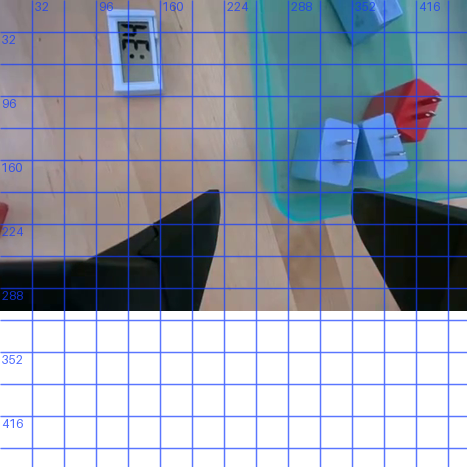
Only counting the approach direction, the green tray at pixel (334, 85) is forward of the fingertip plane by eighteen centimetres.
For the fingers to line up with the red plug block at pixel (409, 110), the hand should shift ten centimetres right.
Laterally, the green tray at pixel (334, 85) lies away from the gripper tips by five centimetres right.
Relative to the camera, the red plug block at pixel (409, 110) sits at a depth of twenty-two centimetres.
